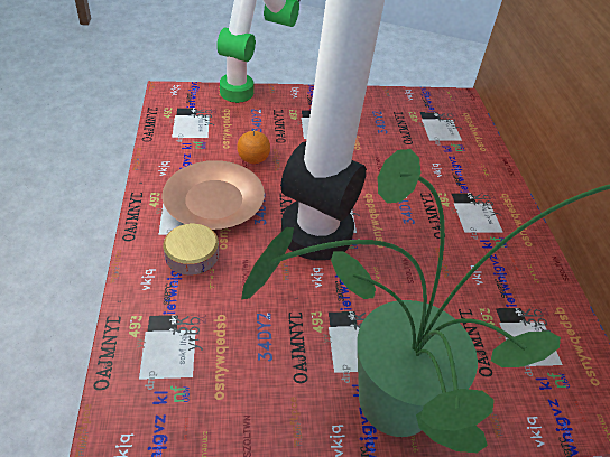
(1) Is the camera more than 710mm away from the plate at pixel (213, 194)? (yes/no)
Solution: Yes.
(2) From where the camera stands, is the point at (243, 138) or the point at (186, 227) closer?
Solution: The point at (186, 227).
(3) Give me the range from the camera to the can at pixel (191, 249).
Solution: Approx. 863mm.
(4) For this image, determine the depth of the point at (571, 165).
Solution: Approx. 941mm.
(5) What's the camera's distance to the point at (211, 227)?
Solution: Approx. 920mm.
